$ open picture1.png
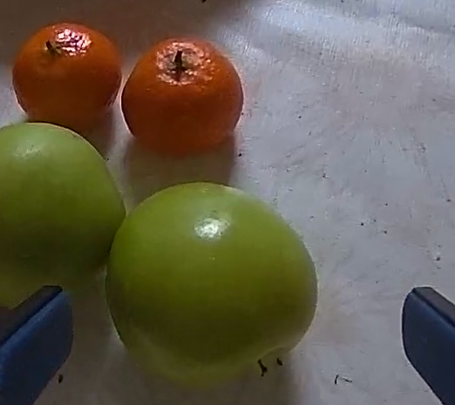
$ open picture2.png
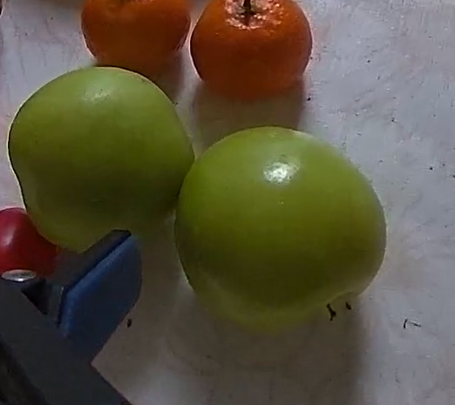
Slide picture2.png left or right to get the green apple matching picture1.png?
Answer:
Left.
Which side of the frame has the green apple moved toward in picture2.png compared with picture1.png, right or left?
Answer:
Right.
